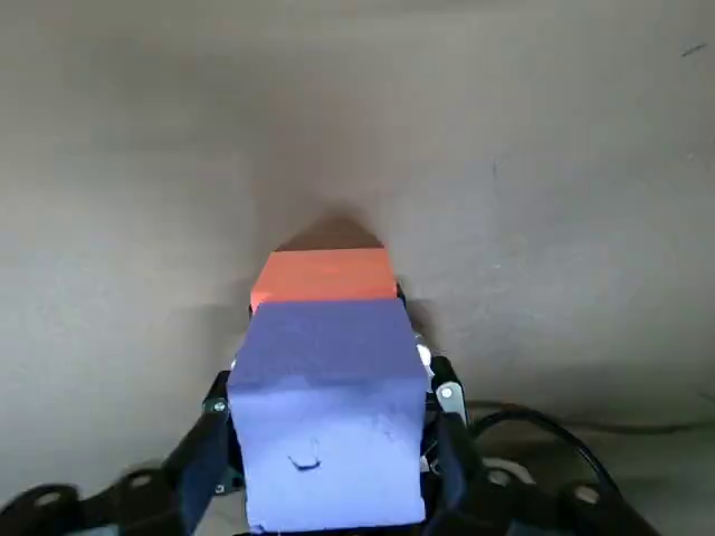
How far to the left or right of where the gripper is pointing is the orange block at 316,274?
Answer:
Left 11mm.
how much sideways and how much vertical for the gripper to target the purple block at 326,382
Answer:
Left 0mm and up 27mm.
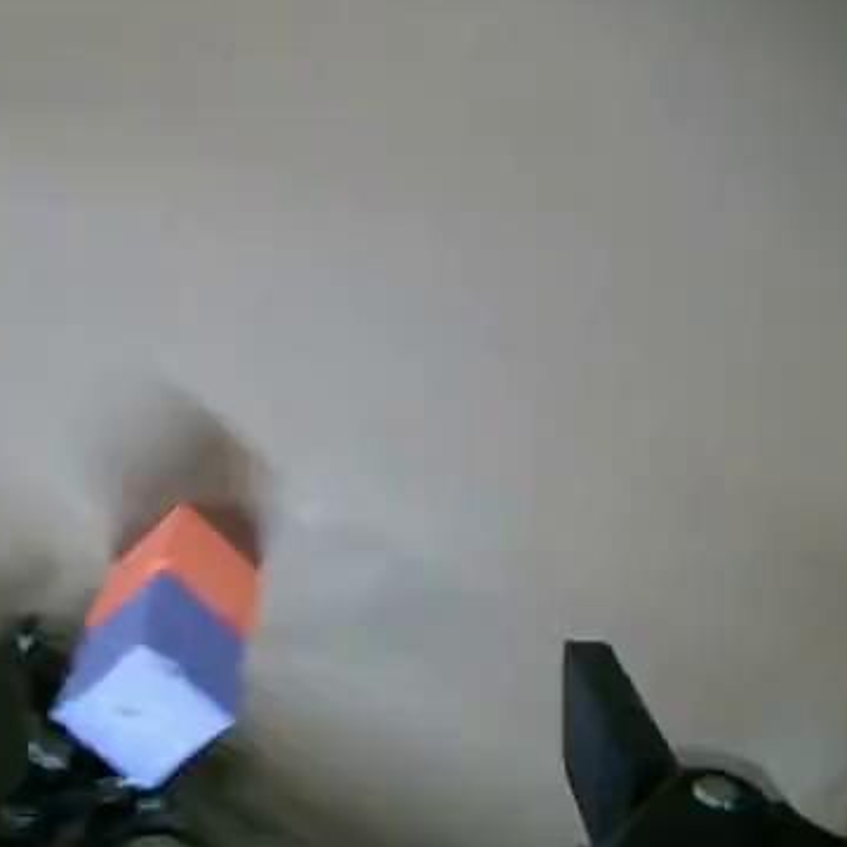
How far to the left or right of where the gripper is pointing is the purple foam block at 151,688?
Answer:
Left 82mm.
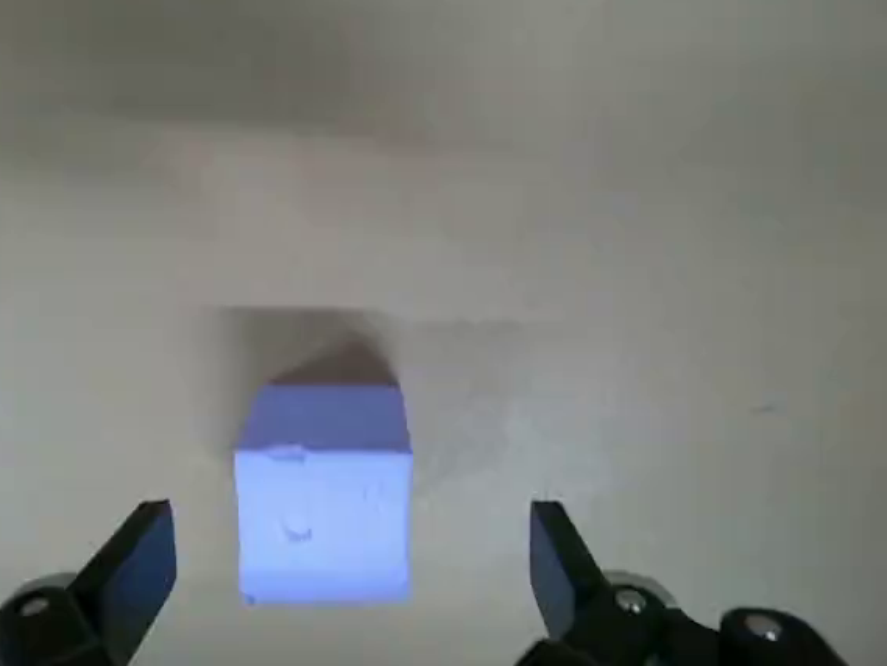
How far to the left or right of where the gripper is pointing is the purple block at 323,454?
Answer:
Left 13mm.
